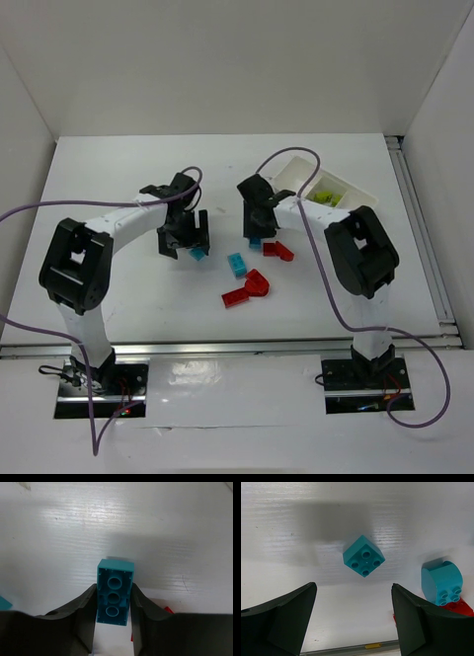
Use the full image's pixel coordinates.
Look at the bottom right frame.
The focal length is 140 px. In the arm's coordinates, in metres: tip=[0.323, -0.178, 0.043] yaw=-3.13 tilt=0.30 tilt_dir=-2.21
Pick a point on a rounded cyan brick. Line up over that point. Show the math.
Rounded cyan brick: pixel (442, 581)
Where the gripper would land: (348, 569)
Error right in the picture ≈ 0.105 m
Error up in the picture ≈ -0.006 m
Picture right, in the arm's axes = (cos(yaw), sin(yaw)) = (cos(-3.13), sin(-3.13)) = (-1.000, -0.012)
Picture up, in the arm's axes = (-sin(yaw), cos(yaw)) = (0.012, -1.000)
Move = error right · picture right + error up · picture up = 0.105 · (-1.000, -0.012) + (-0.006) · (0.012, -1.000) = (-0.105, 0.005) m
Goal = tip + move = (0.323, -0.178) + (-0.105, 0.005) = (0.218, -0.173) m
Length of the move = √((-0.105)² + 0.005²) = 0.105 m
Lined up to begin with (within 0.02 m)? 0.105 ≥ 0.02, so no
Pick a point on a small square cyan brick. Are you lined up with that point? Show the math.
Small square cyan brick: pixel (363, 556)
Where the gripper would land: (348, 569)
Error right in the picture ≈ 0.013 m
Error up in the picture ≈ 0.030 m
Picture right, in the arm's axes = (cos(yaw), sin(yaw)) = (cos(-3.13), sin(-3.13)) = (-1.000, -0.012)
Picture up, in the arm's axes = (-sin(yaw), cos(yaw)) = (0.012, -1.000)
Move = error right · picture right + error up · picture up = 0.013 · (-1.000, -0.012) + 0.030 · (0.012, -1.000) = (-0.013, -0.030) m
Goal = tip + move = (0.323, -0.178) + (-0.013, -0.030) = (0.310, -0.208) m
Length of the move = √((-0.013)² + (-0.030)²) = 0.033 m
Lined up (within 0.02 m)? 0.033 ≥ 0.02, so no
